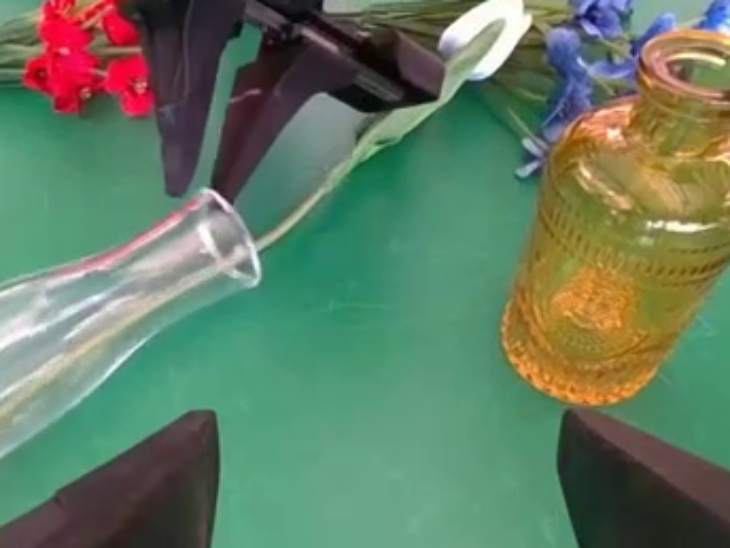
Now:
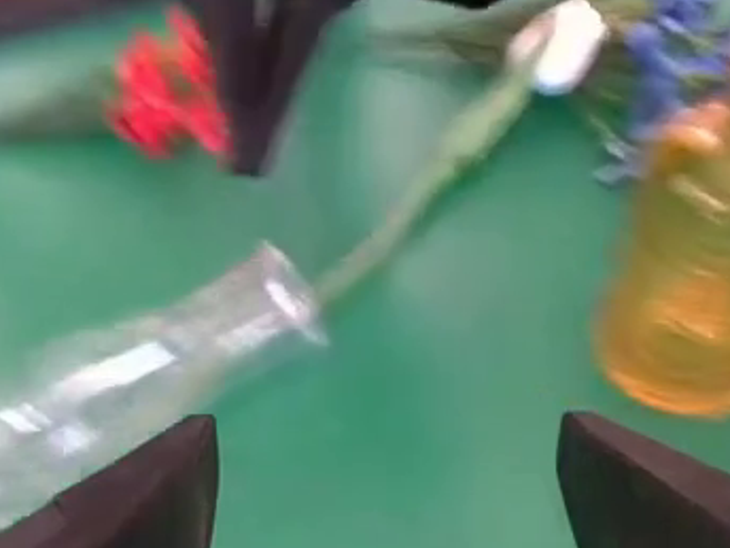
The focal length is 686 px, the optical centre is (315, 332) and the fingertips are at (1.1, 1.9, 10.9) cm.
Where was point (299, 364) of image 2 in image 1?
[223, 318]
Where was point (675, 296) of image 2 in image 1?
[578, 288]
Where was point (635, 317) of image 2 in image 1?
[541, 307]
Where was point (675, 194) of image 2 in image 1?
[584, 189]
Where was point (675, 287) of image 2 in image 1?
[579, 280]
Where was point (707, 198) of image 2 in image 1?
[614, 197]
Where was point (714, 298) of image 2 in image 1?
[613, 292]
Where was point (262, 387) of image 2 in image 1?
[183, 341]
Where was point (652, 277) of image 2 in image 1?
[558, 269]
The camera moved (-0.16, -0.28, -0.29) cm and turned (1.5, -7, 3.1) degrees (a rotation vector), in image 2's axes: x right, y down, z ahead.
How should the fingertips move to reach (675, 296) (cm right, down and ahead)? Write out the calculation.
Match in image 1: (578, 288)
Lens distortion: small
Without the rotation = (578, 288) rotated by (-1.5, 7, -3.1) degrees = (676, 287)
Parallax in y = 287 - 296 = -9 px, too small to triangulate
Estimated depth ≈ 21.1 cm
Right of the camera = (x - centre x) · depth / focal length = (675 - 315) · 21.1 / 686 = 11.1 cm
Down from the camera = (y - centre y) · depth / focal length = (296 - 332) · 21.1 / 686 = -1.1 cm
From the fingertips = (right, down, depth) - fingertips = (11.1, -1.1, 21.1) - (1.1, 1.9, 10.9) = (10.0, -3.0, 10.2) cm
Between the fingers? no
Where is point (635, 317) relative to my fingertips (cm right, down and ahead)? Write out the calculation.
Match in image 1: (541, 307)
Lens distortion: small
Without the rotation = (541, 307) rotated by (-1.5, 7, -3.1) degrees = (637, 309)
Parallax in y = 309 - 317 = -8 px, too small to triangulate
Estimated depth ≈ 23.1 cm
Right of the camera = (x - centre x) · depth / focal length = (635 - 315) · 23.1 / 686 = 10.8 cm
Down from the camera = (y - centre y) · depth / focal length = (317 - 332) · 23.1 / 686 = -0.5 cm
From the fingertips = (right, down, depth) - fingertips = (10.8, -0.5, 23.1) - (1.1, 1.9, 10.9) = (9.7, -2.4, 12.2) cm
Between the fingers? no
